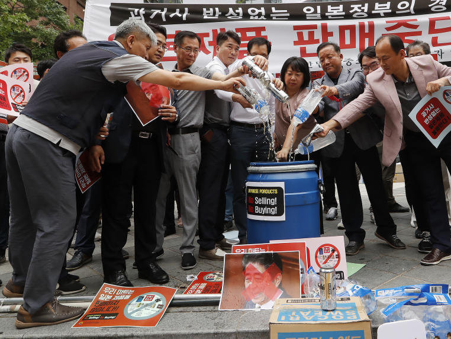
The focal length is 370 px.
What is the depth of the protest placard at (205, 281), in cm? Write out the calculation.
Edges: (183, 291), (221, 290)
True size ~ 26.4 cm
Size in pixels = sqrt((221 - 183)**2 + (291 - 290)**2) = 38 px
Depth = focal length * true size / size in pixels = 370 * 26.4 / 38 = 257.1 cm
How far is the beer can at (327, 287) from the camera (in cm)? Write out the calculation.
Edges: (326, 264), (328, 311)
True size ~ 22.9 cm
Size in pixels = sqrt((328 - 326)**2 + (311 - 264)**2) = 47 px
Depth = focal length * true size / size in pixels = 370 * 22.9 / 47 = 180.3 cm
